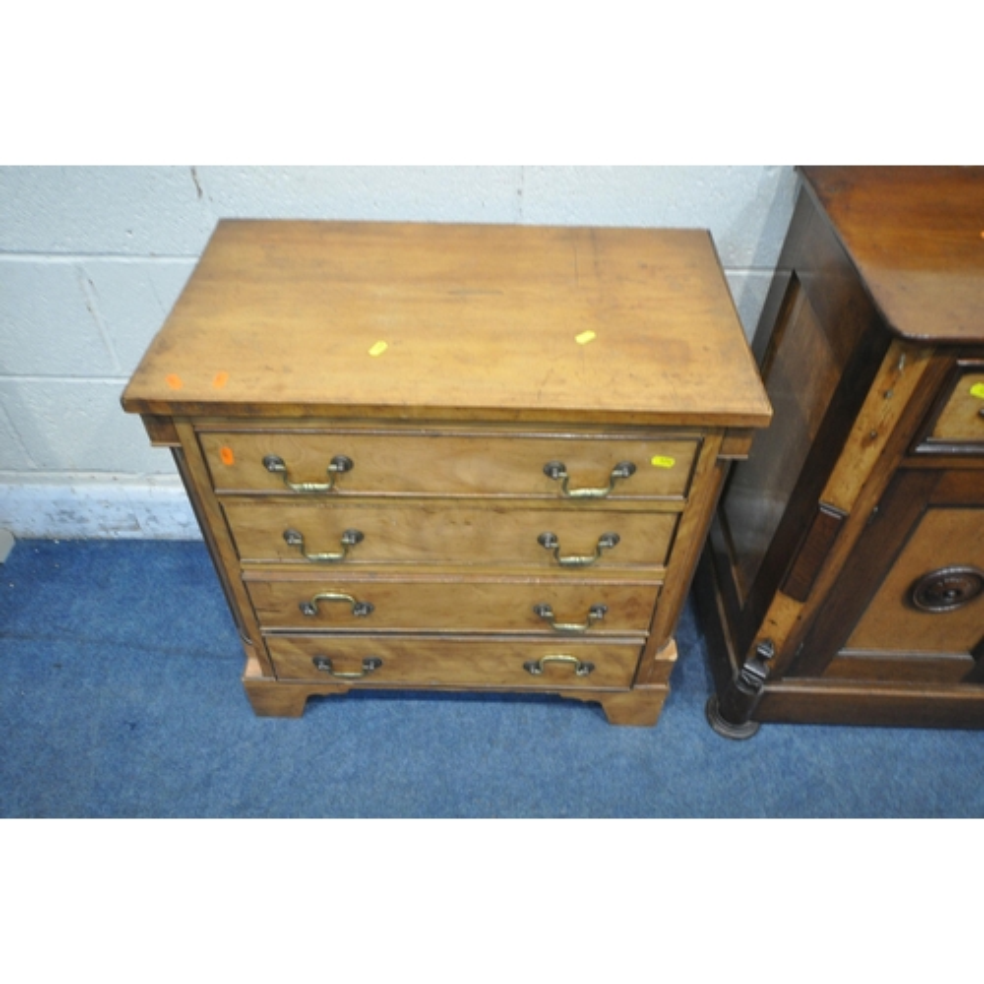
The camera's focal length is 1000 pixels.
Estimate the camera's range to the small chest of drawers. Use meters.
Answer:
1.087
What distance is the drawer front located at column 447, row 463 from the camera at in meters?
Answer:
1.098
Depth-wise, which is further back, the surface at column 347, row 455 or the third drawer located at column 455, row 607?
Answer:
third drawer located at column 455, row 607
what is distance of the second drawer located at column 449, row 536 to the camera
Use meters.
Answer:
1.184
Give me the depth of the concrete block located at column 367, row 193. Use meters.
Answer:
1.286
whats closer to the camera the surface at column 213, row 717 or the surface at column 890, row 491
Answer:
surface at column 890, row 491
